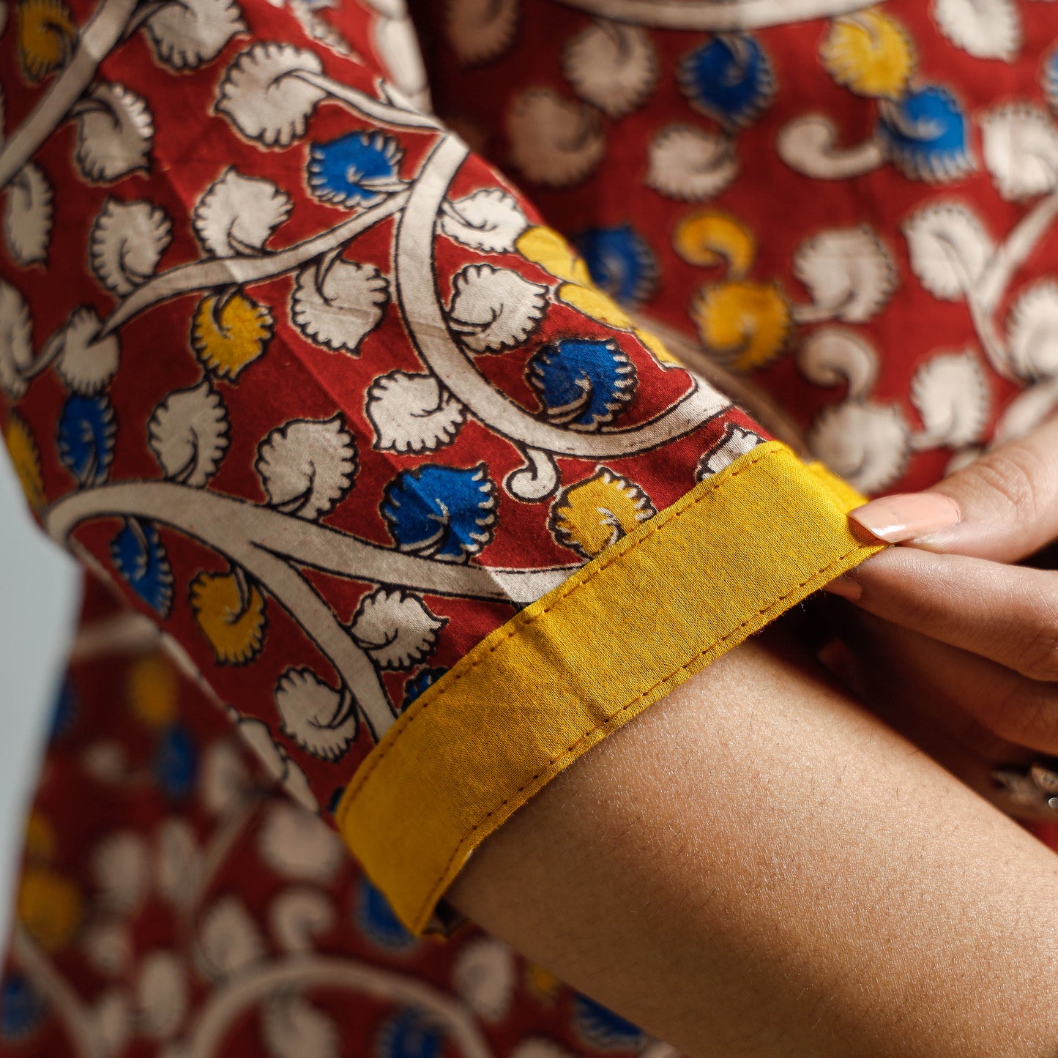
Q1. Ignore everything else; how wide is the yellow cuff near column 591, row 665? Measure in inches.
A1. 1.1 inches

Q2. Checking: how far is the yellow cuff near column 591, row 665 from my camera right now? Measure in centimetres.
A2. 27.4 centimetres

